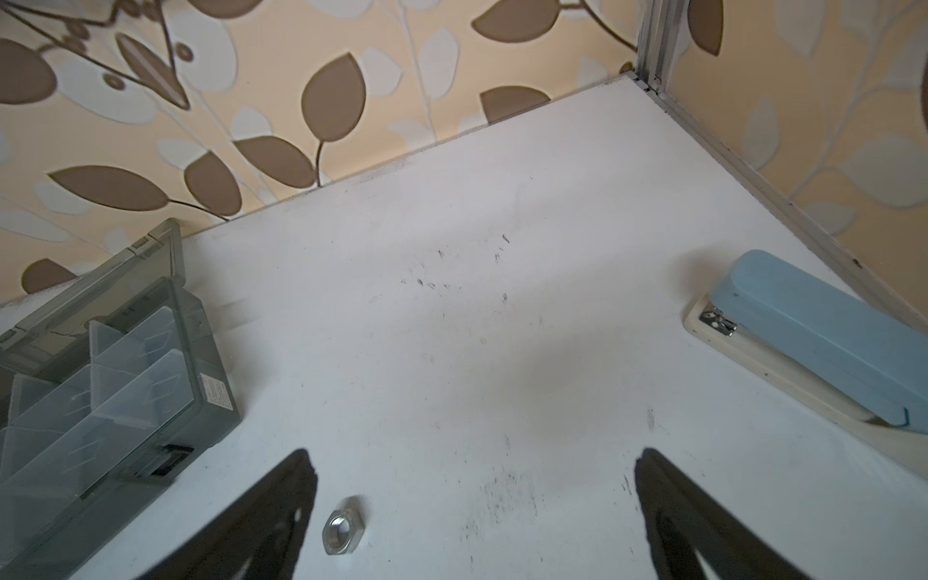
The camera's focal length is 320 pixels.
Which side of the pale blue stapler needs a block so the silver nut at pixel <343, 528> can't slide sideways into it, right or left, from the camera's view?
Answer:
left
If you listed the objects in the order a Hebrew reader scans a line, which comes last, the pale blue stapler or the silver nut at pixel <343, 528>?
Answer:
the silver nut
